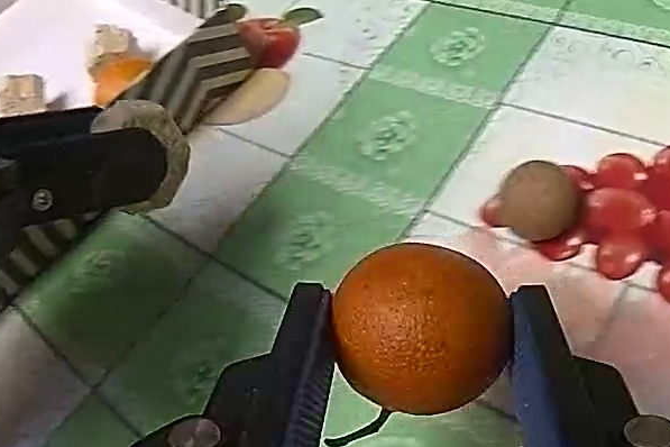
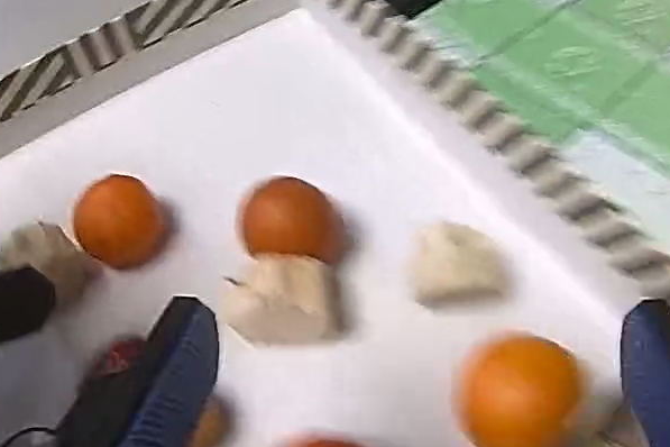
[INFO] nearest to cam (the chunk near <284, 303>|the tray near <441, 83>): chunk
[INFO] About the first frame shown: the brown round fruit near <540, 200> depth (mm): 180
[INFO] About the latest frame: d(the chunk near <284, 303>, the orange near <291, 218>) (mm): 26
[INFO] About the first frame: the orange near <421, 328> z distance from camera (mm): 101
